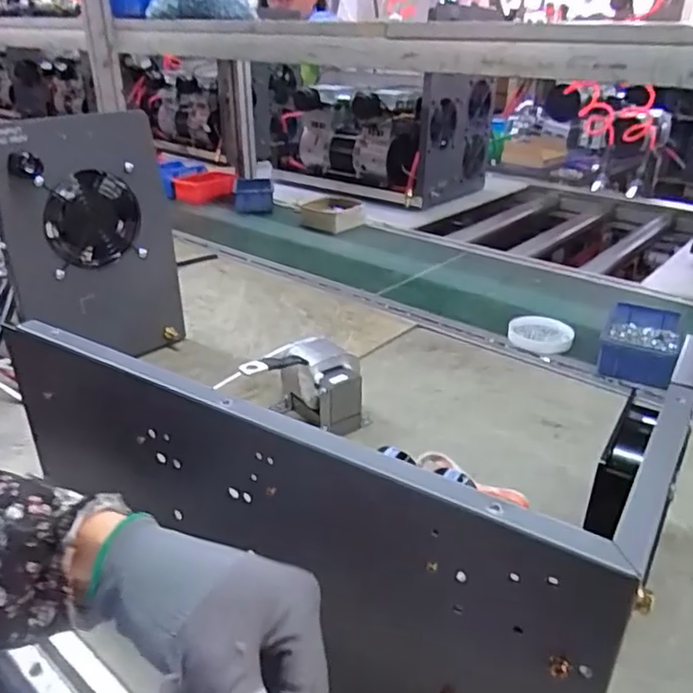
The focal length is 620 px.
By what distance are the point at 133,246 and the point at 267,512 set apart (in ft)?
1.681

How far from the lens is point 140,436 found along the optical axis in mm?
417

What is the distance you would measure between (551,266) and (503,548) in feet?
3.201

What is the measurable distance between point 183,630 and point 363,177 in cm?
144.3

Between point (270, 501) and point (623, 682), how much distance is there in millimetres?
279

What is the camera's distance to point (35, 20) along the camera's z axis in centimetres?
153.1

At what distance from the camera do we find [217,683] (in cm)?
25.8

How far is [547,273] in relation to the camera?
115.4cm

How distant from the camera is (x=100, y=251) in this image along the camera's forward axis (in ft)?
2.469

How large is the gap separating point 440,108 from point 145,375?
4.209 feet

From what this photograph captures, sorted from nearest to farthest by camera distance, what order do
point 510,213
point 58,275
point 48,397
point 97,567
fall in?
point 97,567
point 48,397
point 58,275
point 510,213

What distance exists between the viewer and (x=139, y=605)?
273mm

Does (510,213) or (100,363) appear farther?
(510,213)

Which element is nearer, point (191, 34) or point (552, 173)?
point (191, 34)

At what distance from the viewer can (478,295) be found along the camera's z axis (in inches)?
40.80

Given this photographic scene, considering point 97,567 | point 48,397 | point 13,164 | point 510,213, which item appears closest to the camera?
point 97,567

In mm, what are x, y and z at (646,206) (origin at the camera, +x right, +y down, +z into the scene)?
(775, -363, 1604)

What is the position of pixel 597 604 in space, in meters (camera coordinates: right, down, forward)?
(0.108, 0.111, 0.266)

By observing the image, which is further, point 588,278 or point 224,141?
point 224,141

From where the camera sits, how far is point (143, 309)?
79.4 cm

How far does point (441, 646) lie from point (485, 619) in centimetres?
4.1

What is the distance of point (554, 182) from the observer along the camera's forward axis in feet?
6.018

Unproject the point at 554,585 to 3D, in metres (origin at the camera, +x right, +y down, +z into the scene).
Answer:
(0.093, 0.107, 0.276)
